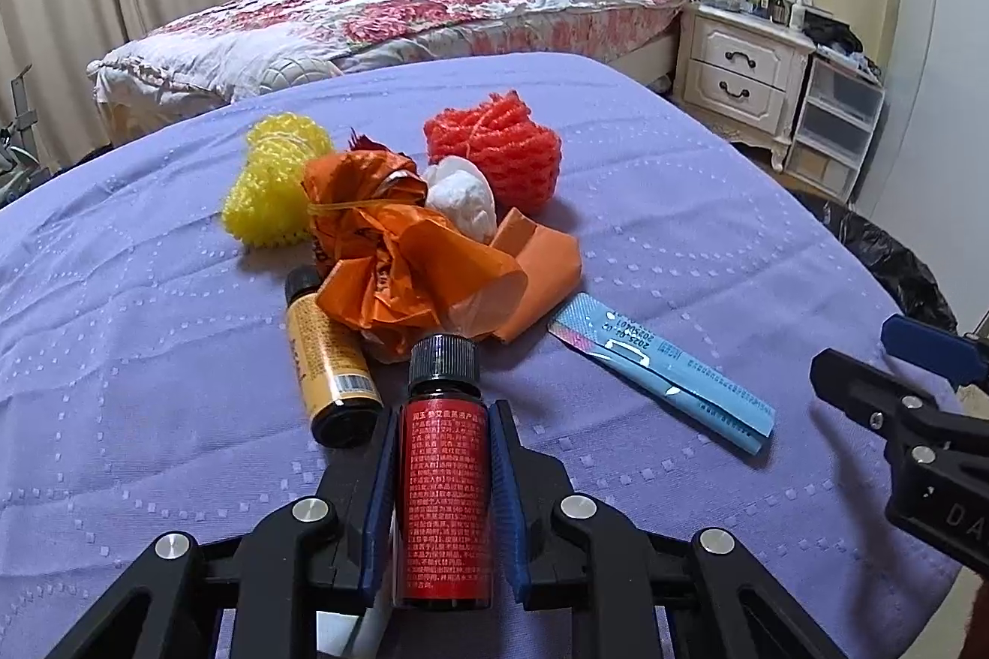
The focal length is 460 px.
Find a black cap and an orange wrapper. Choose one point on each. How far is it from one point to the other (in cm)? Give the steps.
Black cap: at (437, 357), depth ≈ 11.7 cm
Orange wrapper: at (404, 279), depth ≈ 14.2 cm
Difference across the image ≈ 2.4 cm
Depth difference = 14.2 - 11.7 = 2.5 cm
Straight-line distance = √(difference across the image² + depth difference²) = √(2.4² + 2.5²) = 3.5 cm
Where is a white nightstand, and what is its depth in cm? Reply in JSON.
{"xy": [742, 65], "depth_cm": 125.7}
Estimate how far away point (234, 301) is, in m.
0.190
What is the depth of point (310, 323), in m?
0.150
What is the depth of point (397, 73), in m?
0.386
